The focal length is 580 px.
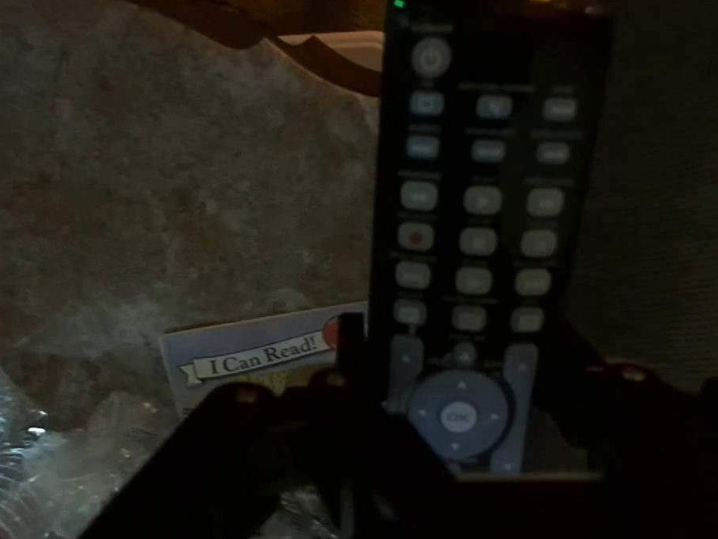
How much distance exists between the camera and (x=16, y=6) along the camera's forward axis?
13.14 inches

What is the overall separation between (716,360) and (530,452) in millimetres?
150

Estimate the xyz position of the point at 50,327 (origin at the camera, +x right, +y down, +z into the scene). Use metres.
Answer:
(-0.206, 0.039, 0.384)

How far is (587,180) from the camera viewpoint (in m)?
0.134

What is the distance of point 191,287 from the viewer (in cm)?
37.7

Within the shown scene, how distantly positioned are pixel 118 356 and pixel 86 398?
0.041m

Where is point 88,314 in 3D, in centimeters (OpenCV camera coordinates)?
(-17.9, 2.9, 38.1)

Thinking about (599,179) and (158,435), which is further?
(158,435)

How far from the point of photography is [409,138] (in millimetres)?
130

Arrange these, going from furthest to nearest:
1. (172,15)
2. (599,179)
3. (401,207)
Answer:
(172,15) → (599,179) → (401,207)

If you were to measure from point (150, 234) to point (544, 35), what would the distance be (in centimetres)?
29.9

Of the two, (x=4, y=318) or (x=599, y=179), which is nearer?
(x=599, y=179)

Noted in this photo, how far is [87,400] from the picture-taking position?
0.398 metres

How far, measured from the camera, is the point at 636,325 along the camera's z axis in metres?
0.275

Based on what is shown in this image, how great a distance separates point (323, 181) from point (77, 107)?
15.4 centimetres

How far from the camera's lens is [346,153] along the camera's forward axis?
0.354m

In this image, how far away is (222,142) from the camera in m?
0.353

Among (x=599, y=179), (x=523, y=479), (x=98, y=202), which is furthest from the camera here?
(x=98, y=202)

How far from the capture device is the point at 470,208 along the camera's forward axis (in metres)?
0.134

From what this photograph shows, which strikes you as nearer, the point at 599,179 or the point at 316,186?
the point at 599,179

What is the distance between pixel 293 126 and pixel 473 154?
23.7 cm

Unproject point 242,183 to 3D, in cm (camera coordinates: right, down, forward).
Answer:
(-7.2, -5.3, 35.9)

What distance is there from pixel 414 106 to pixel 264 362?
0.940 ft
